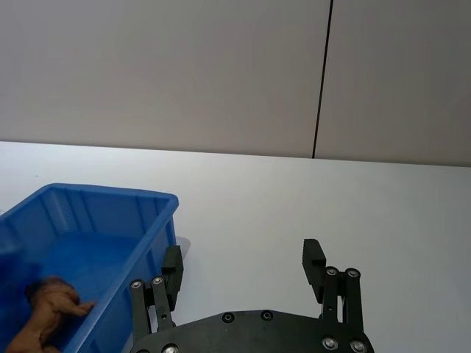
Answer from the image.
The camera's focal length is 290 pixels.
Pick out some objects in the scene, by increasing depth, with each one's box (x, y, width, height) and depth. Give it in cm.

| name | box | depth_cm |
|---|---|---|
| brown toy figure | [6, 277, 88, 76] | 25.2 |
| blue plastic bin | [0, 184, 178, 169] | 37.1 |

